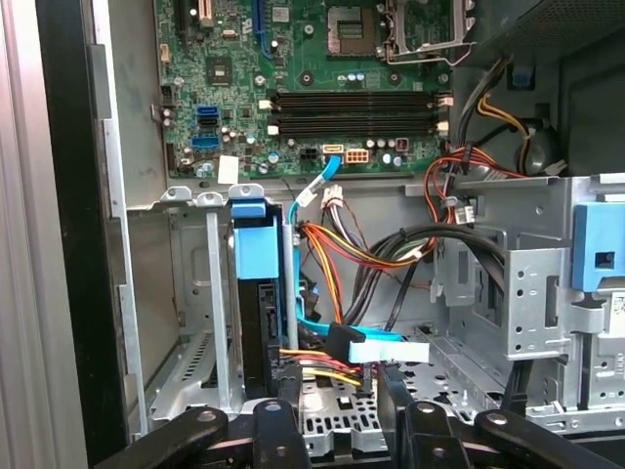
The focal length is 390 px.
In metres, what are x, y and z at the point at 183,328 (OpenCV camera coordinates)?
(-0.117, 0.081, 0.348)

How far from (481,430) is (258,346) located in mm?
129

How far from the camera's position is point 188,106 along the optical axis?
1.045 feet

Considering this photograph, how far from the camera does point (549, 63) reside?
347 millimetres

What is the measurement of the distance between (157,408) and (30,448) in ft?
0.818

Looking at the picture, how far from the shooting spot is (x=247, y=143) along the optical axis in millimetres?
324

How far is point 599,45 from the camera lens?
30.6 centimetres

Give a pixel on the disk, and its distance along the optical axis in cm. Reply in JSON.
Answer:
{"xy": [262, 313], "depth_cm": 20.4}

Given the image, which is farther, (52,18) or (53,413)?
(53,413)

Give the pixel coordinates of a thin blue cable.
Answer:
(331,168)

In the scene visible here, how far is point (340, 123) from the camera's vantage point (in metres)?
0.324

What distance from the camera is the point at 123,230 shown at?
18.0 centimetres

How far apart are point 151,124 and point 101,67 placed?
0.135 m

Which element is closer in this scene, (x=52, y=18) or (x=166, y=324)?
(x=52, y=18)

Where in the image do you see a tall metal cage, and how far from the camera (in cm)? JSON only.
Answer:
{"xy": [527, 294], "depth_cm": 20.5}

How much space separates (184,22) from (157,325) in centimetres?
23.7

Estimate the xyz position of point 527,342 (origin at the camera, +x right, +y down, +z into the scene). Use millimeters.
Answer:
(117, 56, 208)

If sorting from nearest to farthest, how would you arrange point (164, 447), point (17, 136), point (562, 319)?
1. point (164, 447)
2. point (562, 319)
3. point (17, 136)

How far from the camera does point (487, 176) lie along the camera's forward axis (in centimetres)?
31.1

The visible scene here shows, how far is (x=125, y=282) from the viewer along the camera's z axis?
0.182 m

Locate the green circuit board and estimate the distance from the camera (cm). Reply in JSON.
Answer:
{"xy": [294, 88], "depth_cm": 32.3}

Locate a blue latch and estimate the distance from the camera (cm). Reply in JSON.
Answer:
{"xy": [598, 256], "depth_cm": 20.0}
